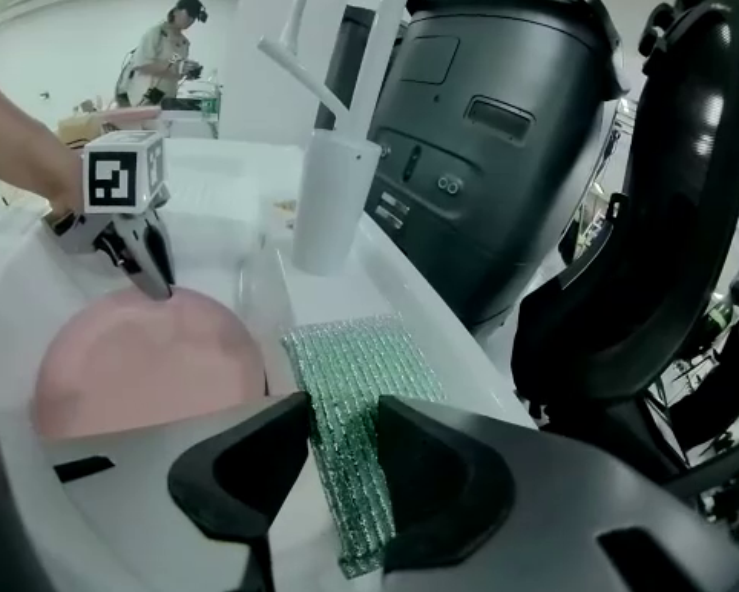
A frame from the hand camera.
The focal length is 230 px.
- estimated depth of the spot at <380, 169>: 577 mm
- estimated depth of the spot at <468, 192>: 425 mm
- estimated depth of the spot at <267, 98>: 412 mm
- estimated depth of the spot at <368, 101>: 119 mm
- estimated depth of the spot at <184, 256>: 312 mm
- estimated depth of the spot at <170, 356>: 223 mm
